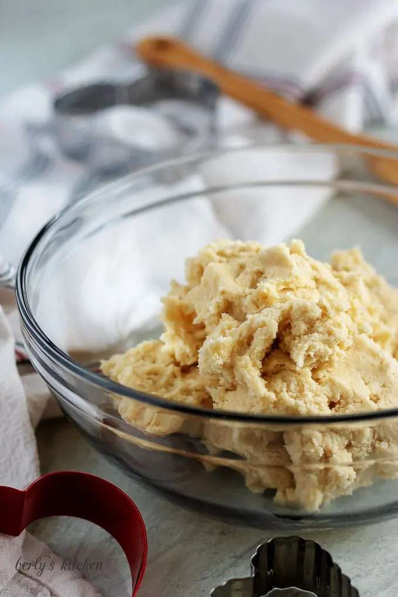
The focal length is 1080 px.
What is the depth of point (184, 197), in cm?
49.0
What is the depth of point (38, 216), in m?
0.52
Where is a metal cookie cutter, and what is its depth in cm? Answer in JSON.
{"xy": [140, 92], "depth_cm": 62.1}
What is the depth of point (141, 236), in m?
0.48
